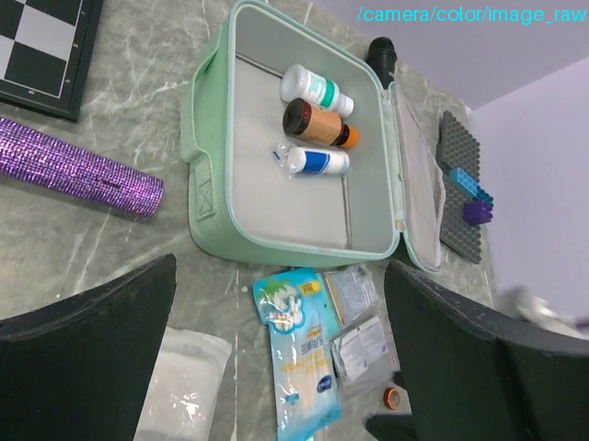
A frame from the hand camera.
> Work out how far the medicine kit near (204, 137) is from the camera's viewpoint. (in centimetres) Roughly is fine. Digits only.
32
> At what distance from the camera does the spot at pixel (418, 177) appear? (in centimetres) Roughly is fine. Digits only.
51
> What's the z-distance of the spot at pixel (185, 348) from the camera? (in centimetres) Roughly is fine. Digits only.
32
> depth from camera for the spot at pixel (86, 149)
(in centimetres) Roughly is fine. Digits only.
31
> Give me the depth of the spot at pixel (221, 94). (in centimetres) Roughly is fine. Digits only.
32
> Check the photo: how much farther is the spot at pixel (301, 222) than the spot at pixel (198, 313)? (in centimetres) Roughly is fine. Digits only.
9
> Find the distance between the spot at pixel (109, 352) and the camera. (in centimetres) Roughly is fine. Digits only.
10
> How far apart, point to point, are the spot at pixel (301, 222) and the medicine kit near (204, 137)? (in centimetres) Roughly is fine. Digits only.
16
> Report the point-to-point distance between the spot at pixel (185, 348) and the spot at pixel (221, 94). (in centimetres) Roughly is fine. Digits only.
23
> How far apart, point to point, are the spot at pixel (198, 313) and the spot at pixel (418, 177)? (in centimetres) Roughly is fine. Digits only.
35
